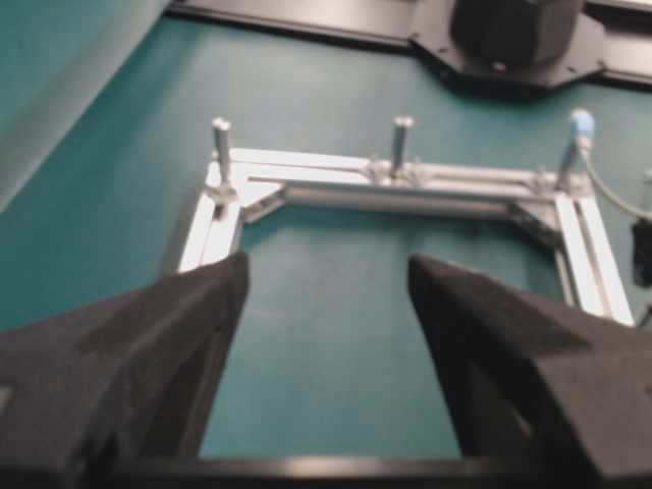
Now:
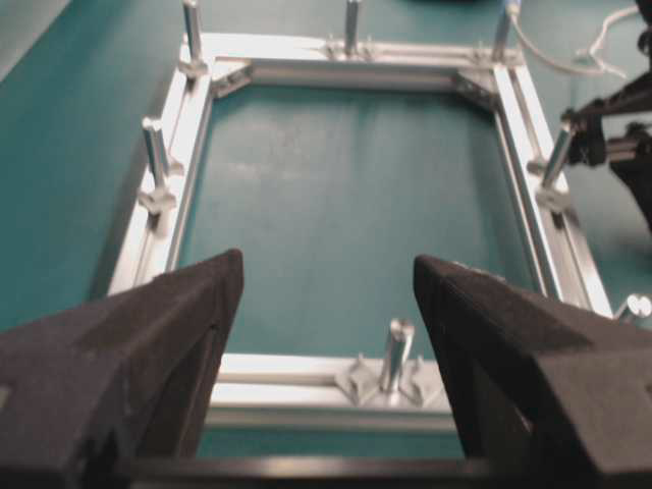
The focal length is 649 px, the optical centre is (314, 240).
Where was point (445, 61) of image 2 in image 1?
[501, 189]
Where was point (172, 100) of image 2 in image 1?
[198, 229]
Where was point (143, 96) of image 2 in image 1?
[165, 220]
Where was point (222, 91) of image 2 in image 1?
[253, 215]
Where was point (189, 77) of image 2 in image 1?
[218, 204]
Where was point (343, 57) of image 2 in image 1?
[388, 181]
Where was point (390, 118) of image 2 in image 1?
[438, 253]
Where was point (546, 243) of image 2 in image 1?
hidden
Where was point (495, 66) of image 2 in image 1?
[558, 197]
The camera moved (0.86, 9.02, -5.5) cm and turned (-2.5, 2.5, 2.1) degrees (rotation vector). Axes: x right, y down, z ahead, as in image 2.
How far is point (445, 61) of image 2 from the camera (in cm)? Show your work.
Match in image 1: (501, 189)
Lens distortion: small
Corrected for the turn = (501, 189) rotated by (2.5, -2.5, -2.1) degrees = (469, 155)
Disparity in y = 155 - 61 = 94 px
Pixels from centre = 155 - 240 = -85 px
Depth = (focal length × move down - pixels from centre × move ahead) / disparity = (649 × 9.02 - (-85) × (-5.5)) / 94 = (5853.98 - 467.5) / 94 = 5386.48 / 94 = 57.3 cm
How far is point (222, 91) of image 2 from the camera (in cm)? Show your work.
Match in image 1: (253, 215)
Lens distortion: small
Corrected for the turn = (253, 215) rotated by (2.5, -2.5, -2.1) degrees = (223, 189)
Disparity in y = 189 - 91 = 98 px
Pixels from centre = 189 - 240 = -51 px
Depth = (focal length × move down - pixels from centre × move ahead) / disparity = (649 × 9.02 - (-51) × (-5.5)) / 98 = (5853.98 - 280.5) / 98 = 5573.48 / 98 = 56.9 cm
